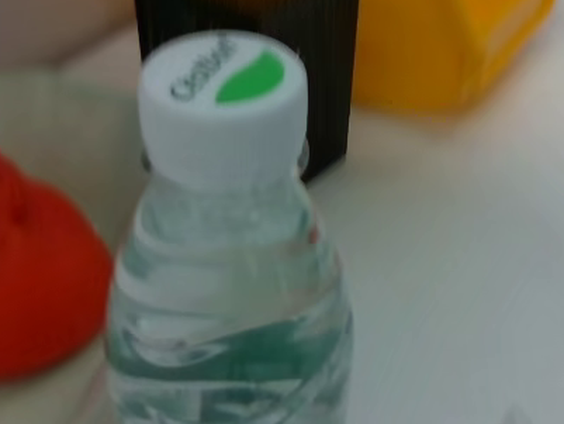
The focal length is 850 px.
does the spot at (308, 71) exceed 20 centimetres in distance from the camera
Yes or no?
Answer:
Yes
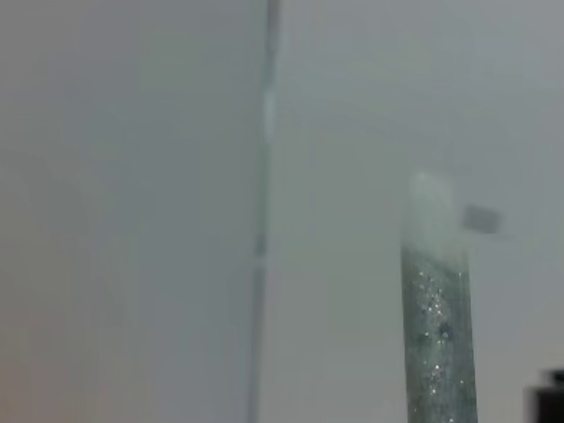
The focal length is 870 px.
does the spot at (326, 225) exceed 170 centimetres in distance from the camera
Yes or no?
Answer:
No
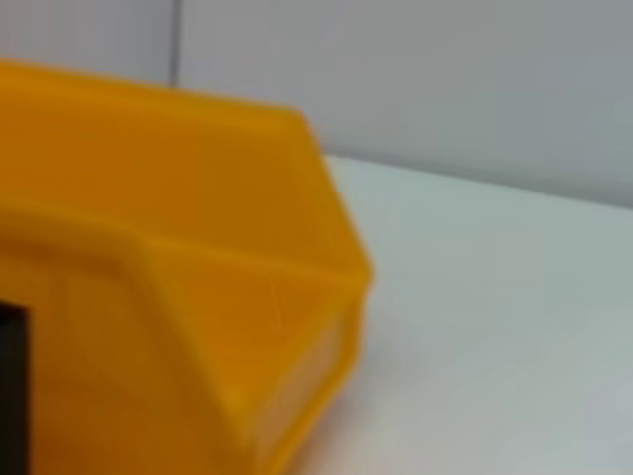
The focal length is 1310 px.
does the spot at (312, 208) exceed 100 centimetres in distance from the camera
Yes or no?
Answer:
No
